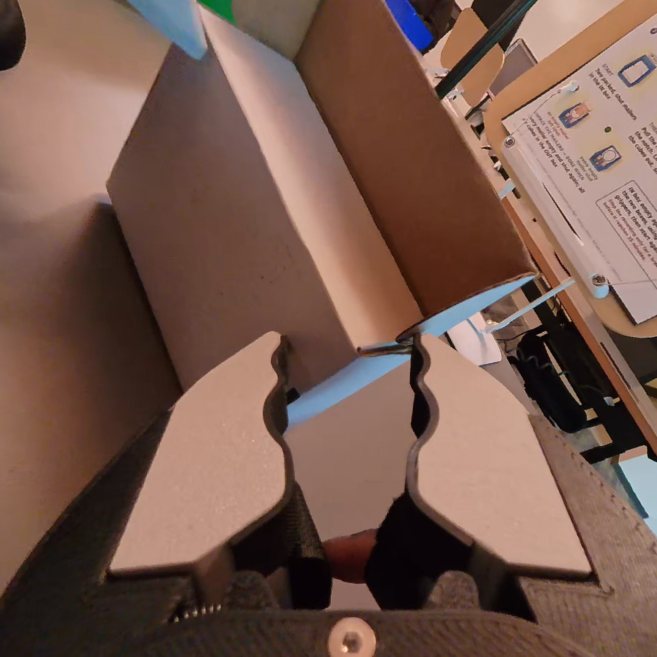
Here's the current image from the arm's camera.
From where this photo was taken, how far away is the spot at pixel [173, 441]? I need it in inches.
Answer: About 3.3in
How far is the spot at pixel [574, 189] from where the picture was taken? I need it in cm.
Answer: About 45.1cm
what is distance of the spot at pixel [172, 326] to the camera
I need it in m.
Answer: About 0.196m
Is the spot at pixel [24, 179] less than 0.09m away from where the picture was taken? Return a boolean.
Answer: False
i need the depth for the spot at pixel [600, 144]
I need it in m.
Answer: About 0.449m
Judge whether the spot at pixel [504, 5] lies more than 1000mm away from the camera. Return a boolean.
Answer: True
